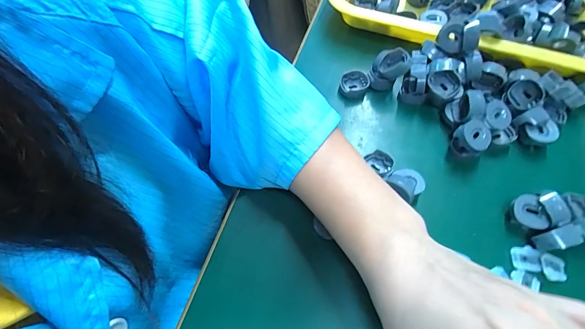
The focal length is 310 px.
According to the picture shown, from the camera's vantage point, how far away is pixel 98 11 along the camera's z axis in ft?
0.520

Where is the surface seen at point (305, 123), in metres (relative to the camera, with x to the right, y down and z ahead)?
(0.009, -0.029, 0.217)

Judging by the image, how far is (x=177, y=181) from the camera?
0.218 metres

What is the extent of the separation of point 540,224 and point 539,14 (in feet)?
0.723

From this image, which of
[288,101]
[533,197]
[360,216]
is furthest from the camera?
[533,197]

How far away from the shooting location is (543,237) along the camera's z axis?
230 mm

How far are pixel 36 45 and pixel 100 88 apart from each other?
3.0 centimetres

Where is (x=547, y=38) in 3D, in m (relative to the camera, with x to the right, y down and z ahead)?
(0.250, -0.123, 0.300)

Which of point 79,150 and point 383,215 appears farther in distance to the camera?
point 383,215

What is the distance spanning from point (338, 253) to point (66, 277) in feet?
0.575

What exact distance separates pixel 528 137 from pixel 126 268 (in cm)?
33.5

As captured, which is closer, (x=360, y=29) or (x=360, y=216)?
(x=360, y=216)

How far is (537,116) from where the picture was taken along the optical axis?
273 mm

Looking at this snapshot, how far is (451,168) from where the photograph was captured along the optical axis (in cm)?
27.8

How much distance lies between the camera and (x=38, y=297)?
0.490ft

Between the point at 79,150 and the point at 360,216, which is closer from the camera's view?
the point at 79,150

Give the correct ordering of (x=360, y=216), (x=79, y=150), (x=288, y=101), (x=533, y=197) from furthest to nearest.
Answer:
(x=533, y=197) → (x=288, y=101) → (x=360, y=216) → (x=79, y=150)

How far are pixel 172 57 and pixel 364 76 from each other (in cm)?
18.8

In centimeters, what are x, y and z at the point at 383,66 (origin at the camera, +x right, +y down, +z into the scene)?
(9.0, -9.7, 30.3)

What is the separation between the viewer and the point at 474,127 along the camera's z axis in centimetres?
26.2

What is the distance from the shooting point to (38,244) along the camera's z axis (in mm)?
151

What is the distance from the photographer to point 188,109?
228mm

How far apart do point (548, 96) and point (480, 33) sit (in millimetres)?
85
